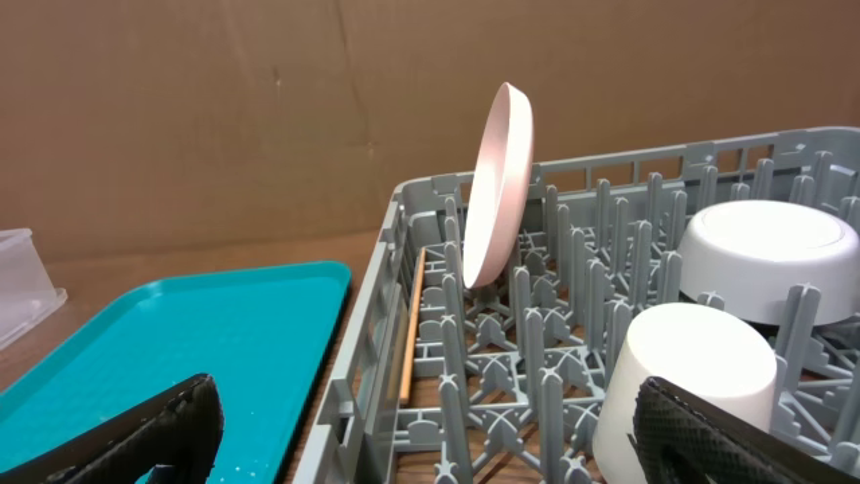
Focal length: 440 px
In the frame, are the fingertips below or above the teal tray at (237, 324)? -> Below.
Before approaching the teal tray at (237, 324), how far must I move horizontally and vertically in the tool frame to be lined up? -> Left 8 inches and down 8 inches.
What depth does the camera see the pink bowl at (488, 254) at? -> 13 inches.
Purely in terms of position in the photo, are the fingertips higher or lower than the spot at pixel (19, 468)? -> Higher.
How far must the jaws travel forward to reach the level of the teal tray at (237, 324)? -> 13 inches.
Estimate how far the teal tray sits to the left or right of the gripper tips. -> Left 8 inches.
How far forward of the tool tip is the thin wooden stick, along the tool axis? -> 14 inches.
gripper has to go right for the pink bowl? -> Yes.
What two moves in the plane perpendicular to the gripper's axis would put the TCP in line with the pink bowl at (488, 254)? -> Right 2 inches and down 3 inches.
